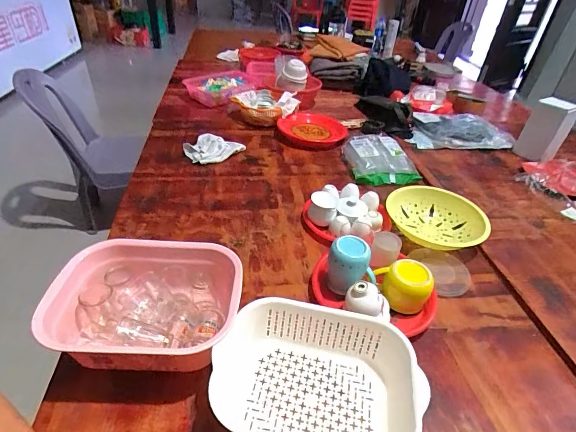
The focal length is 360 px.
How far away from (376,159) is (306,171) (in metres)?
0.23

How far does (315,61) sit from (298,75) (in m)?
0.37

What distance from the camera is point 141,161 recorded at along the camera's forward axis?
1162 mm

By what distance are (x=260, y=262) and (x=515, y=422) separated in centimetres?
54.8

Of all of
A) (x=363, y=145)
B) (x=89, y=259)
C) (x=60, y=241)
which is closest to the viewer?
(x=89, y=259)

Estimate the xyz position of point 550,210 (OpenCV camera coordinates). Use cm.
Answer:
(77.2, -1.7, 103.4)

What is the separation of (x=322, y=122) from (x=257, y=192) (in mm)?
559

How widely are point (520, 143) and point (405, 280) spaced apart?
98.1cm

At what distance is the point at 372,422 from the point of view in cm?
54.4

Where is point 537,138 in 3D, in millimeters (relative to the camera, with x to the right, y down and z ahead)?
(904, -282, 1283)

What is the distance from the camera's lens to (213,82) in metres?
1.60

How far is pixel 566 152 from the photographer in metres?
1.37

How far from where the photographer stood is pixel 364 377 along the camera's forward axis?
1.970 ft

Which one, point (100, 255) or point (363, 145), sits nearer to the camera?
point (100, 255)

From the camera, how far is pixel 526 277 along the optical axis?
80.2 cm

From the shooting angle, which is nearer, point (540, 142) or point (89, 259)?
point (89, 259)

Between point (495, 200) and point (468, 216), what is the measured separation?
7.74 inches

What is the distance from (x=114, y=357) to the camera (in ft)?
1.82

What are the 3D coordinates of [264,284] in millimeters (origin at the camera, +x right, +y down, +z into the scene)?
(-49, 147, 758)

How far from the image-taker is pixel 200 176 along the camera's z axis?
3.619ft

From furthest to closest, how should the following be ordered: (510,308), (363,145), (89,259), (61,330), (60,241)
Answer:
(60,241) > (363,145) > (510,308) > (89,259) > (61,330)

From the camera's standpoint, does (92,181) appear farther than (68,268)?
Yes

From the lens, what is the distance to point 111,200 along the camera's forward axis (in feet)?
4.93
